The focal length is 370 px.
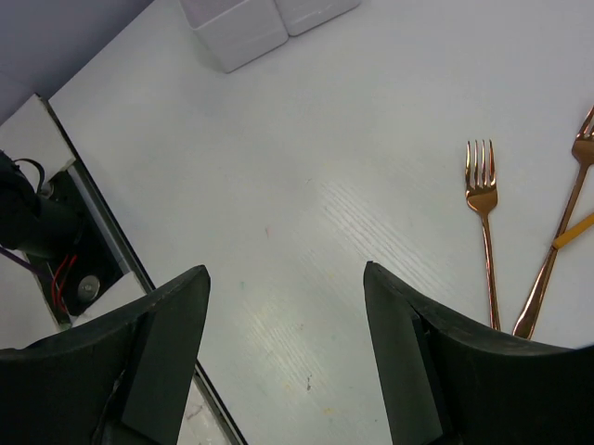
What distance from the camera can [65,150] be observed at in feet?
1.579

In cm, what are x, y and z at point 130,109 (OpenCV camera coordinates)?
(-22.1, -15.2, 47.8)

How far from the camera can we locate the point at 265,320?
32.3 cm

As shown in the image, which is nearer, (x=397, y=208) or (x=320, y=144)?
(x=397, y=208)

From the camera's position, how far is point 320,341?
0.990 feet

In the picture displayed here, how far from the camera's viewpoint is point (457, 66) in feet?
1.147

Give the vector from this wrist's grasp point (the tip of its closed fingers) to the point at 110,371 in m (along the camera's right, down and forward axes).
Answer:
(-0.031, 0.009, -0.079)

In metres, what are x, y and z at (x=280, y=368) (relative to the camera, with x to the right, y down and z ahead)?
(-0.015, 0.119, 0.305)

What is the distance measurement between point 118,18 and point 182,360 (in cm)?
63.9

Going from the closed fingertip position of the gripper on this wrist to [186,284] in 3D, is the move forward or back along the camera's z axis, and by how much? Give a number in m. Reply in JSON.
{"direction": "back", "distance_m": 0.031}

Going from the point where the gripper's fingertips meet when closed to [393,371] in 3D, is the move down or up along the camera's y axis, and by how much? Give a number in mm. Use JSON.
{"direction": "down", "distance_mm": 23}

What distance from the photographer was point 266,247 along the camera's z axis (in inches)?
13.65

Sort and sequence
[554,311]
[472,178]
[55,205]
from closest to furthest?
[554,311] < [472,178] < [55,205]

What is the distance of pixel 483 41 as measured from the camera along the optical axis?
1.151 ft

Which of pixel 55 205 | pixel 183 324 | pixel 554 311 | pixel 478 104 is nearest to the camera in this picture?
pixel 183 324

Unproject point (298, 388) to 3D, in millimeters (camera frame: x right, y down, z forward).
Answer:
(0, 132, 295)

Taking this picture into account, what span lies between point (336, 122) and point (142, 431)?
333mm

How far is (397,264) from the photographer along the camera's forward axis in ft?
0.996

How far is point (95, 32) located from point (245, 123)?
35.8cm

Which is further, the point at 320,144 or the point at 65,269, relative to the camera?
the point at 65,269

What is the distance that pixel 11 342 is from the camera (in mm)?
410

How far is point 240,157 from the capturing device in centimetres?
39.4

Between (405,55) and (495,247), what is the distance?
217mm

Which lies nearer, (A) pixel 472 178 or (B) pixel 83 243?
(A) pixel 472 178

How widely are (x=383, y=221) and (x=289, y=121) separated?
0.152 m

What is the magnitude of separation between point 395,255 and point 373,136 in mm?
120

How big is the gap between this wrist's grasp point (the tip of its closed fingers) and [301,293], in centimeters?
17.7
